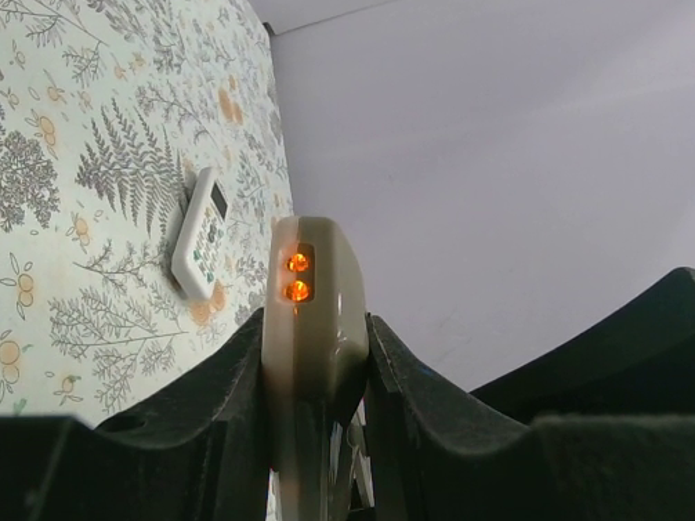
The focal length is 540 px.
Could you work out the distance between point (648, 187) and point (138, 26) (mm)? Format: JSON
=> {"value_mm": 714}
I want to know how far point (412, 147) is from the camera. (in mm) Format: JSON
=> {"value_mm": 875}
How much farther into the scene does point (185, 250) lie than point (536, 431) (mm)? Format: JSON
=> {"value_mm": 369}
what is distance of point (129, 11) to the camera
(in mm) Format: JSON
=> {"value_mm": 422}
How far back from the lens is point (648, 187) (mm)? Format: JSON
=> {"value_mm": 798}
